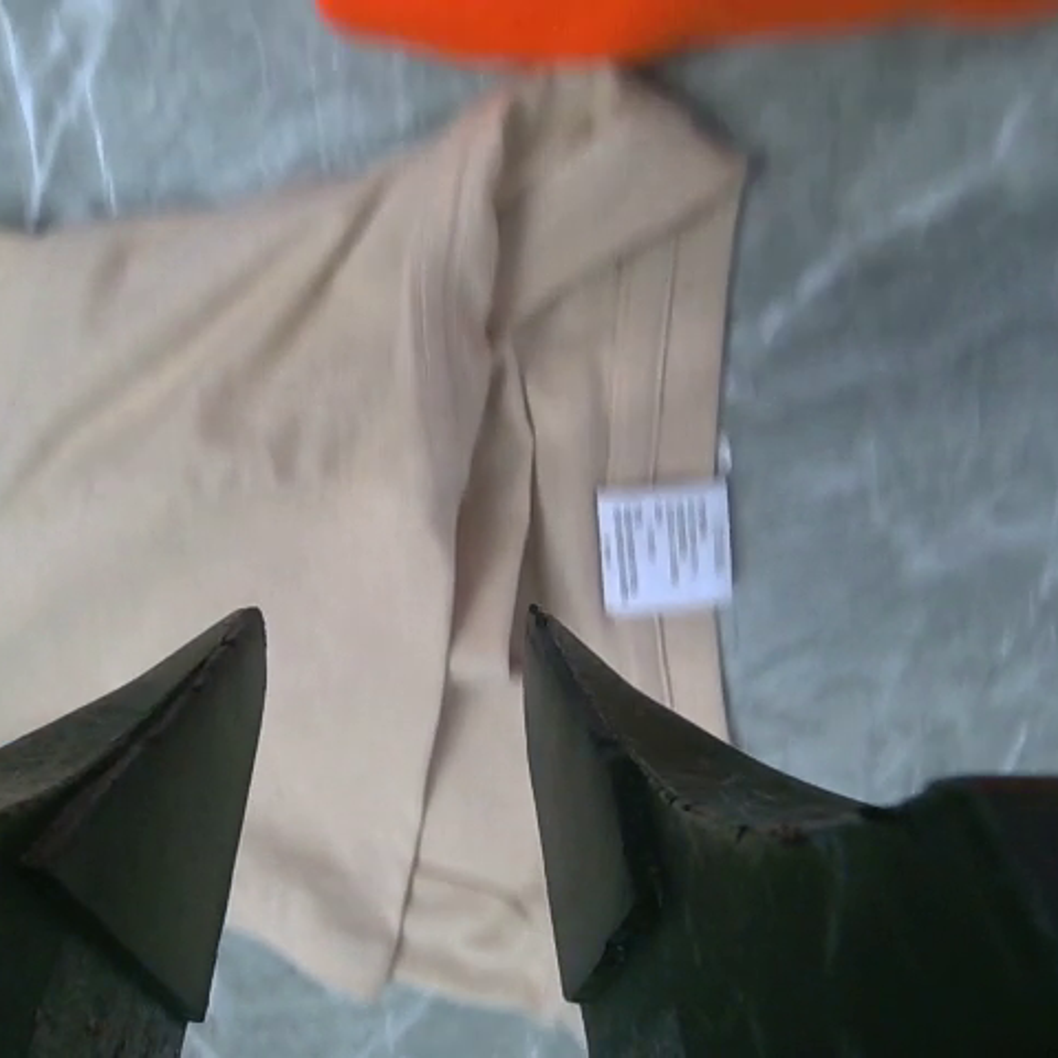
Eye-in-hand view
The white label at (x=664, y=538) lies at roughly 8.4 inches from the camera.
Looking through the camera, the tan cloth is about 10.3 inches away.
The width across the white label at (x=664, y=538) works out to 1.2 inches.
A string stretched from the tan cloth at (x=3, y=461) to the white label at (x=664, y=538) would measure 7.6 inches.
